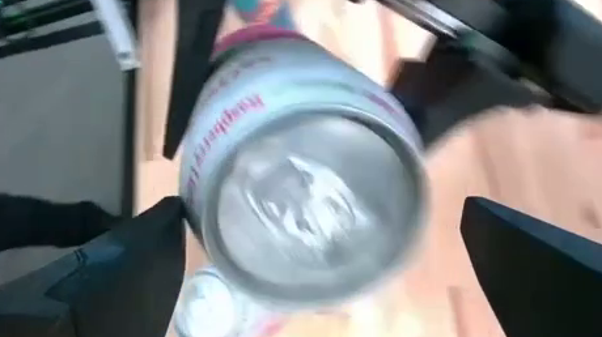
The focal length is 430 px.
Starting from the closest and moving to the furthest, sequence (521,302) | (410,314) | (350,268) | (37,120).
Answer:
(521,302) → (350,268) → (410,314) → (37,120)

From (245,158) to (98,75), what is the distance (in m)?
1.811

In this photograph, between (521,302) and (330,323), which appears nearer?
(521,302)

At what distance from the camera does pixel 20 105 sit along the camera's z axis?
1754 millimetres

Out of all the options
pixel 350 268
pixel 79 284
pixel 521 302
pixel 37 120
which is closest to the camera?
pixel 79 284

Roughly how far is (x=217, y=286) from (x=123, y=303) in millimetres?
248

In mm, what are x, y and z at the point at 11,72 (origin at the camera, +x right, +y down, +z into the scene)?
(-1270, -421, 1824)

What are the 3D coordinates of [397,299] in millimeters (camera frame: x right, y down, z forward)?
(87, 118, 391)

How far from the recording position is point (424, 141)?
0.485ft

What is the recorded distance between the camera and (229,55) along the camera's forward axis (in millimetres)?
126

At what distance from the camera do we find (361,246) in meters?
0.104

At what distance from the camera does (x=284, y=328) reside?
1.348ft

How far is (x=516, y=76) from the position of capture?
0.458 ft

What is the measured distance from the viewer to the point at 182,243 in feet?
0.326

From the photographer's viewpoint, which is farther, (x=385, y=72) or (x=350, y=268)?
(x=385, y=72)

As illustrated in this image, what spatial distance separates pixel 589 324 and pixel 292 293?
60mm

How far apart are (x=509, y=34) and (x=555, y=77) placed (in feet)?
0.078

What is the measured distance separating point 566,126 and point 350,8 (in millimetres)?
251

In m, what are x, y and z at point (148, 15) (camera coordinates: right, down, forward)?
(-0.203, -0.205, 0.556)

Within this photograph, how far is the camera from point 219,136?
0.298 ft

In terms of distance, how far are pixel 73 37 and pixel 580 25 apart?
2.023 meters

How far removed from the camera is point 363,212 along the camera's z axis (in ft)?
0.328
